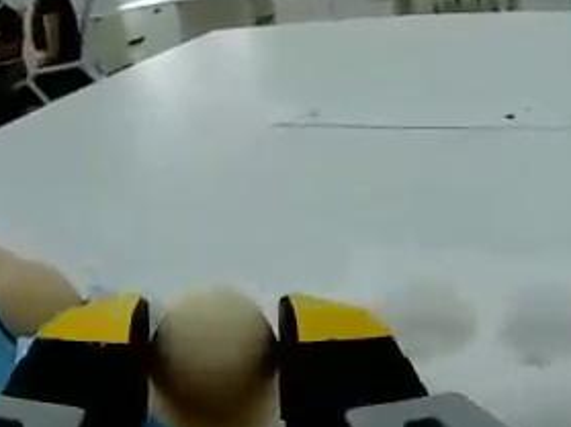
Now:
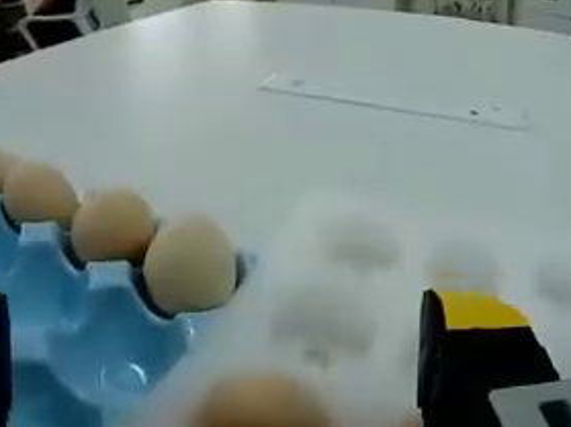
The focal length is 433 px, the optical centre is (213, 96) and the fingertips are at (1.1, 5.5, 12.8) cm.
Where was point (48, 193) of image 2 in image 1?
[42, 295]
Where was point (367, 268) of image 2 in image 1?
[451, 342]
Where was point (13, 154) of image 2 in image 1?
[4, 249]
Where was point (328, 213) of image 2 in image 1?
[374, 279]
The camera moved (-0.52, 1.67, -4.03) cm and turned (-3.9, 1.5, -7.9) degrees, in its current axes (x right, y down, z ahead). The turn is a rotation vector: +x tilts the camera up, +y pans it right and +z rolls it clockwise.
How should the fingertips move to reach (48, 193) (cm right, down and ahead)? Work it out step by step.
Match in image 1: (42, 295)
Lens distortion: too large to triangulate
Depth by eye: about 21.1 cm
Right of the camera: about -8.6 cm
Down from the camera: about 5.1 cm
From the fingertips = (right, down, depth) - fingertips = (-8.6, 5.1, 21.1) - (1.1, 5.5, 12.8) = (-9.7, -0.4, 8.3) cm
Between the fingers? no
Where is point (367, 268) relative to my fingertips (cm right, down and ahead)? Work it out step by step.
Match in image 1: (451, 342)
Lens distortion: too large to triangulate
Depth by eye: about 17.1 cm
Right of the camera: about 6.8 cm
Down from the camera: about 7.6 cm
From the fingertips = (right, down, depth) - fingertips = (6.8, 7.6, 17.1) - (1.1, 5.5, 12.8) = (5.7, 2.1, 4.3) cm
Between the fingers? no
